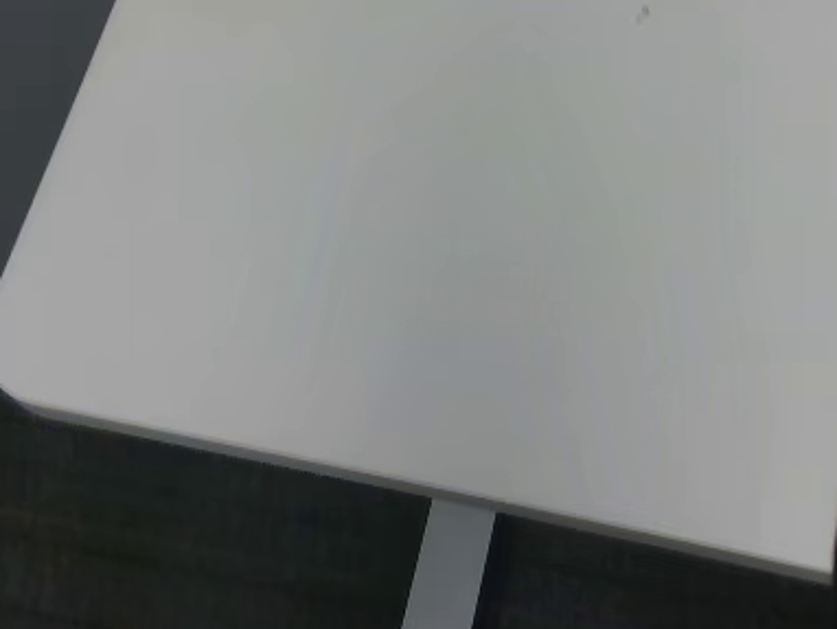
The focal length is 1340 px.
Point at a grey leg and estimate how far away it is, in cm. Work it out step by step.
Location: (441, 612)
Edges: (410, 595), (474, 609)
Size in pixels = √((474 − 410)² + (609 − 595)²) = 66 px
Physical size ≈ 6.2 cm
Depth = focal length × physical size ÷ size in pixels = 1340 × 6.2 ÷ 66 = 125.9 cm
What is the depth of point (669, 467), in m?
0.475
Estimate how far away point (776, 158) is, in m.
0.528
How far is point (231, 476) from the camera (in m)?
1.356
